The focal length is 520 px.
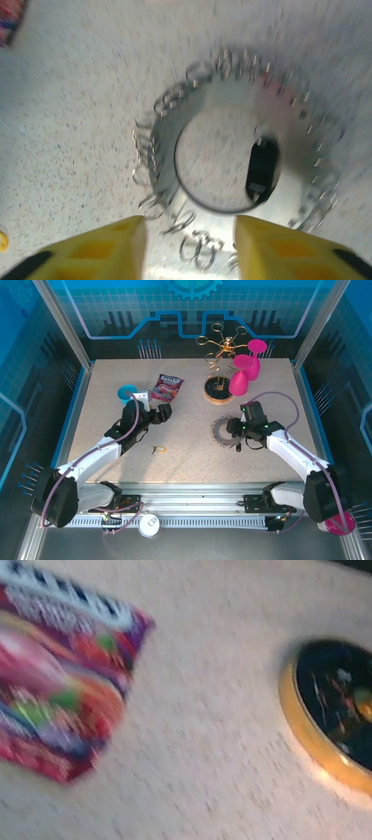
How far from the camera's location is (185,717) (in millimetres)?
367

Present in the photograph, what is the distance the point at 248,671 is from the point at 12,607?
0.186 metres

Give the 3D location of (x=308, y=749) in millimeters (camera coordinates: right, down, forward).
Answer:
(94, 38, 392)

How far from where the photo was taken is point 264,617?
0.481 metres

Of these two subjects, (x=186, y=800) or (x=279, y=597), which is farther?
(x=279, y=597)

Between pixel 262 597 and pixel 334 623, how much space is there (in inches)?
3.28

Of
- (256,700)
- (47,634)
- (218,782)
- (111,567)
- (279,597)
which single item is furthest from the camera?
(279,597)

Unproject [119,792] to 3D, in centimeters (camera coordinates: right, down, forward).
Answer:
(-3.9, 5.5, 30.8)

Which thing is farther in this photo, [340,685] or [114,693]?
[340,685]

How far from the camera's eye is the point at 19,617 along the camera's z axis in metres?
0.319

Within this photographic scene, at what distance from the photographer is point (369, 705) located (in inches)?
16.86

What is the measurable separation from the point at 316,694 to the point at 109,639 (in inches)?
6.62

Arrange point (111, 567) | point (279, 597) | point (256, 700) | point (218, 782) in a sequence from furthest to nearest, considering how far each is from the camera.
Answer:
point (279, 597) > point (111, 567) > point (256, 700) > point (218, 782)

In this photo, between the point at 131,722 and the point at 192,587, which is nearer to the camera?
the point at 131,722

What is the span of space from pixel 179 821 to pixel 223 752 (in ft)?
0.225

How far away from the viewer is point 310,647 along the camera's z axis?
1.459ft

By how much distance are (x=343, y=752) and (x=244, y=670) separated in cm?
10.3

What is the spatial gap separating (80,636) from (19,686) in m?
0.055

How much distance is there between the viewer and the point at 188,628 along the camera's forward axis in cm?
42.8

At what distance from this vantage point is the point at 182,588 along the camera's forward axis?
1.504 feet

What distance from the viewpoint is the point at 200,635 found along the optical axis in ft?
1.408

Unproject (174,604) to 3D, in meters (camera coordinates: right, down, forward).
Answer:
(-0.009, -0.076, 0.441)

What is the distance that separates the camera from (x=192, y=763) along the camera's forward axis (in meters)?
0.344
